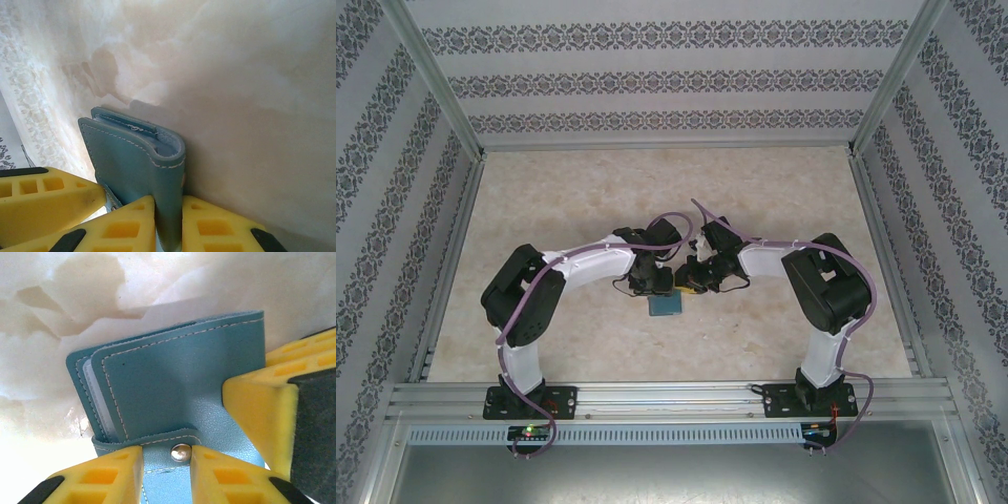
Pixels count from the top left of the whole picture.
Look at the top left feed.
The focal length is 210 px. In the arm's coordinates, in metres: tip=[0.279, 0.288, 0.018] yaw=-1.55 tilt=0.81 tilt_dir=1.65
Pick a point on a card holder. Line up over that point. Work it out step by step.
Card holder: pixel (126, 158)
Spot straight below the gripper: (180, 197)
Offset right in the image ≈ -0.019 m
Offset up in the image ≈ 0.021 m
Image right, in the arm's axes = (cos(yaw), sin(yaw)) = (cos(-1.55), sin(-1.55)) = (0.021, -1.000)
Image up, in the arm's axes = (-sin(yaw), cos(yaw)) = (1.000, 0.021)
Move = offset right × image right + offset up × image up = -0.019 × (0.021, -1.000) + 0.021 × (1.000, 0.021) = (0.021, 0.019) m
Goal = tip + move = (0.279, 0.288) + (0.021, 0.019) = (0.300, 0.307) m
Distance to move = √(0.021² + 0.019²) = 0.028 m
Lined up before moving (within 0.02 m)? 0.028 ≥ 0.02, so no
